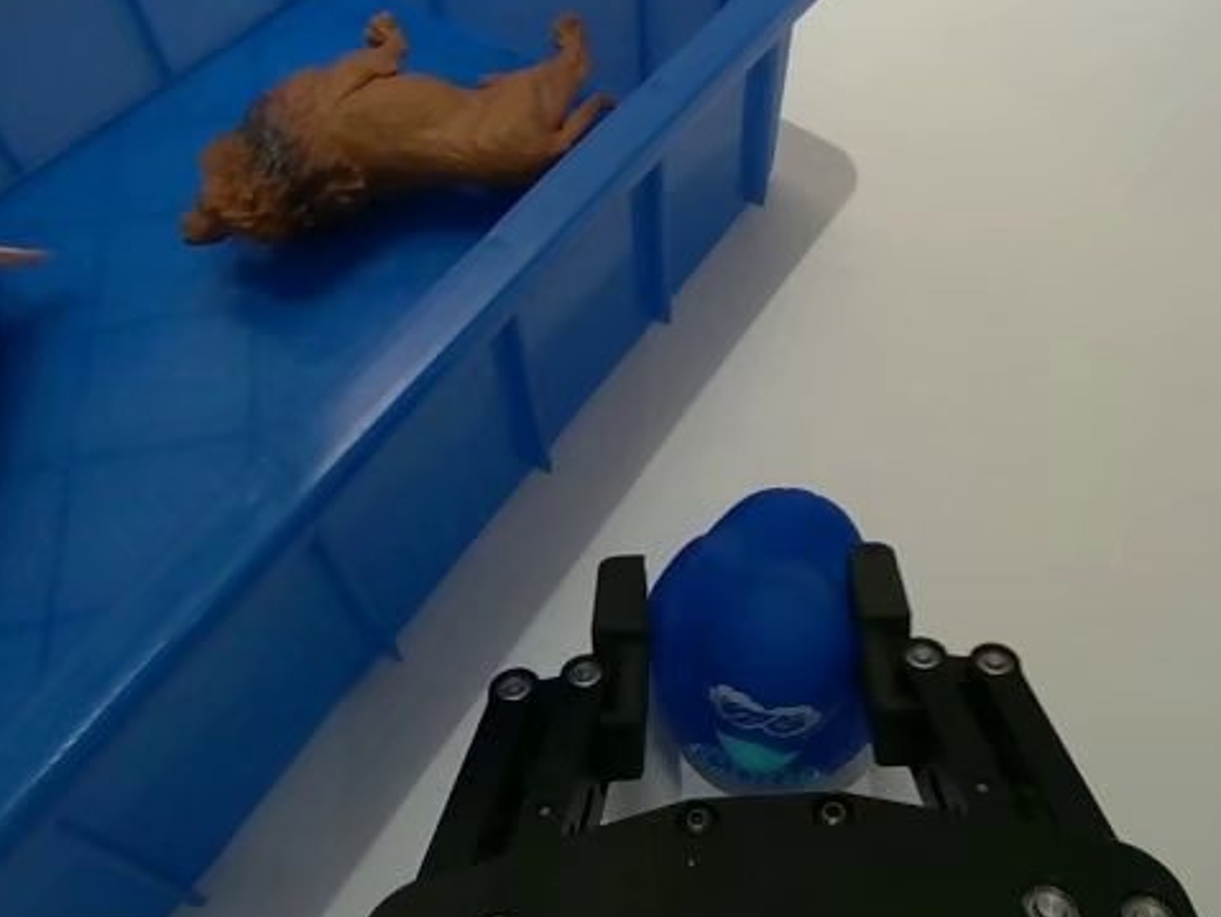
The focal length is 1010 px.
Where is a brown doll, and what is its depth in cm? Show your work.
Location: (351, 131)
Opposite edges: (204, 155), (590, 67)
Apparent span = sqrt((590 - 204)^2 + (155 - 67)^2) = 396 px
Actual span: about 9.2 cm
Distance from the camera = focal length * actual span / apparent span = 1010 * 9.2 / 396 = 23.5 cm
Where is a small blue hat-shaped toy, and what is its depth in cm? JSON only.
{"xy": [754, 621], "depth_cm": 15.5}
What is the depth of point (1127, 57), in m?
0.31
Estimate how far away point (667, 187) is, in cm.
20.5
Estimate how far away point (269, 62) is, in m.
0.28
